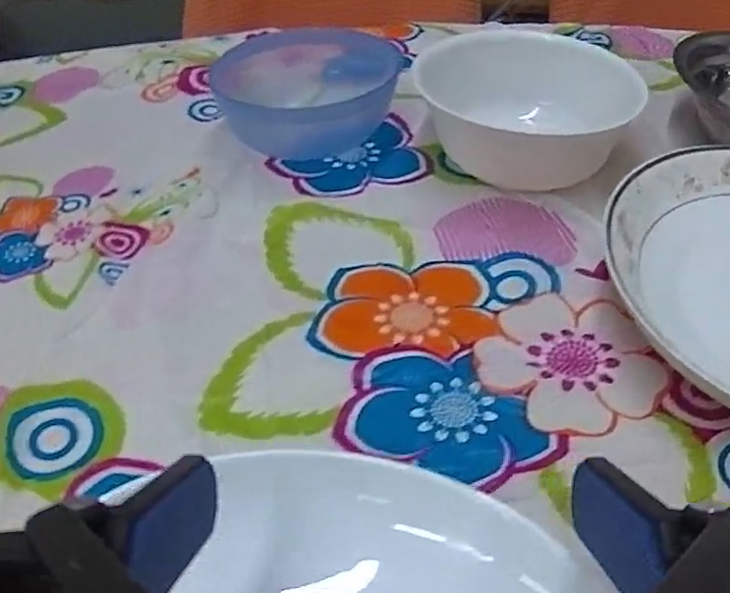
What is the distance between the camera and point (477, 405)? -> 25.6 centimetres
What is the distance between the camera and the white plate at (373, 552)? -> 19.0 centimetres
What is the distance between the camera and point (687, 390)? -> 25.4 centimetres
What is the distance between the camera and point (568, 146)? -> 30.6 centimetres
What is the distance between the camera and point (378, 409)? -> 25.7 centimetres
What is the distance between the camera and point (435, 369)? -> 26.9 centimetres
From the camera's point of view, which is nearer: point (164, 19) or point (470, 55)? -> Point (470, 55)
